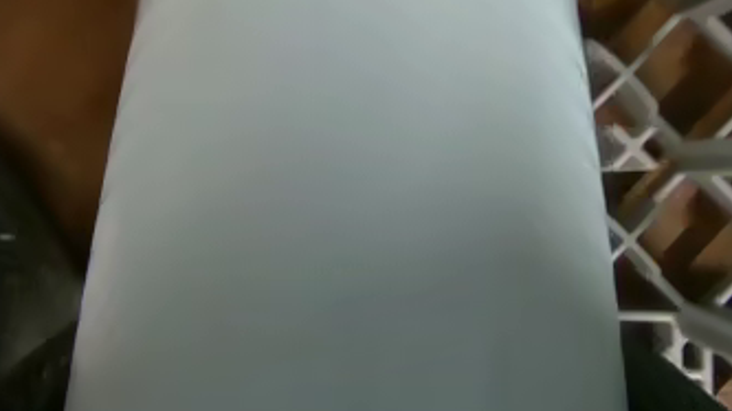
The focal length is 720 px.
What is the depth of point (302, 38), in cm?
8.0
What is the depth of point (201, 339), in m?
0.068
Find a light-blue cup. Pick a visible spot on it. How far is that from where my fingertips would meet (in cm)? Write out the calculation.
Where the fingertips would meet: at (324, 362), depth ≈ 9.5 cm
Light-blue cup: at (355, 146), depth ≈ 7.4 cm
Forward = object depth - fingertip depth = 7.4 - 9.5 = -2.1 cm
Right of the fingertips ≈ 0.3 cm
Down from the fingertips ≈ -3.0 cm
Distance = sqrt(forward^2 + right^2 + down^2) = sqrt((-2.1)^2 + 0.3^2 + (-3.0)^2) = 3.7 cm
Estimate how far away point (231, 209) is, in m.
0.073
